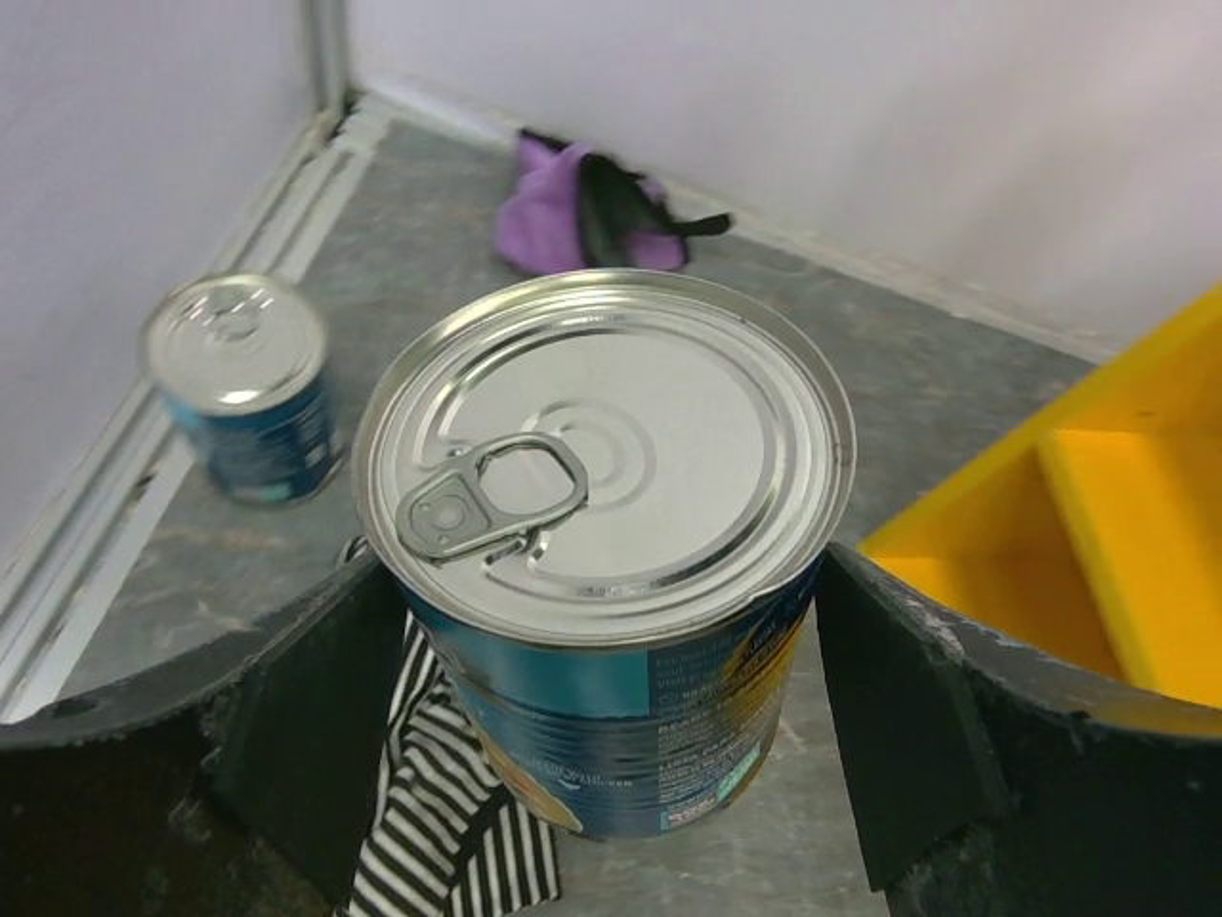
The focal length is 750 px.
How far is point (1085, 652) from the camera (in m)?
0.478
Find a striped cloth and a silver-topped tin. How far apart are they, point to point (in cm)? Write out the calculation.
Striped cloth: pixel (455, 849), depth ≈ 35.5 cm
Silver-topped tin: pixel (235, 344), depth ≈ 36.6 cm
Offset in the image plane ≈ 26.8 cm
Depth offset = 36.6 - 35.5 = 1.1 cm
Total distance = sqrt(offset in the image plane^2 + depth offset^2) = sqrt(26.8^2 + 1.1^2) = 26.8 cm
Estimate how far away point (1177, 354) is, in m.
0.306
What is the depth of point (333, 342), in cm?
50.0
